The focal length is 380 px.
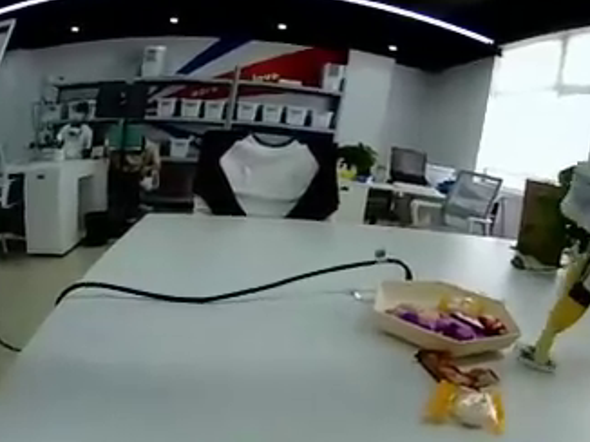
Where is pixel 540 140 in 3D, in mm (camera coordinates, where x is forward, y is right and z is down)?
(2993, 2218, -864)

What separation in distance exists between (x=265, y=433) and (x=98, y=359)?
202 millimetres

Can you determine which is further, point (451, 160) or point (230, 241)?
point (451, 160)

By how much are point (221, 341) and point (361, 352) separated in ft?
0.523

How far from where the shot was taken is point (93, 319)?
0.425m

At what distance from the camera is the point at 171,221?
990 millimetres

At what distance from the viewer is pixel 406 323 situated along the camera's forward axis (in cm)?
42.7

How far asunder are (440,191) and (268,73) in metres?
3.033

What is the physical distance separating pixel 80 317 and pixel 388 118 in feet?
16.760

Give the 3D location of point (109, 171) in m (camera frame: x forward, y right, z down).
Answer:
(3.697, -1.987, -0.594)

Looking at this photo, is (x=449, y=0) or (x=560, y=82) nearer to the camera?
(x=560, y=82)

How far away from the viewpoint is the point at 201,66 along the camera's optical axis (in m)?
4.950

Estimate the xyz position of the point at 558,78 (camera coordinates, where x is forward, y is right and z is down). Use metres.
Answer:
(2.763, 2.302, -1.472)

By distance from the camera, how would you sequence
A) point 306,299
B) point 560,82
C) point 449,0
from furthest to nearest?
point 449,0
point 560,82
point 306,299

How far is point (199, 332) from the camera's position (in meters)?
0.425

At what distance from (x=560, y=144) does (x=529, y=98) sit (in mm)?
716

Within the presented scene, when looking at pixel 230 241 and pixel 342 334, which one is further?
pixel 230 241

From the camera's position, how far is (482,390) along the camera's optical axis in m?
0.334

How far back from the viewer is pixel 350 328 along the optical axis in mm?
463

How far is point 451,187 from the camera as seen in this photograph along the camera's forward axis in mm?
2943

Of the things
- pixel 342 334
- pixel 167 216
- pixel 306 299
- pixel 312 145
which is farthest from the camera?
pixel 312 145

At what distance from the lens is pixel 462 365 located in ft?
1.260

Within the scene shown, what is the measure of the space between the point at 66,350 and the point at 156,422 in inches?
6.57
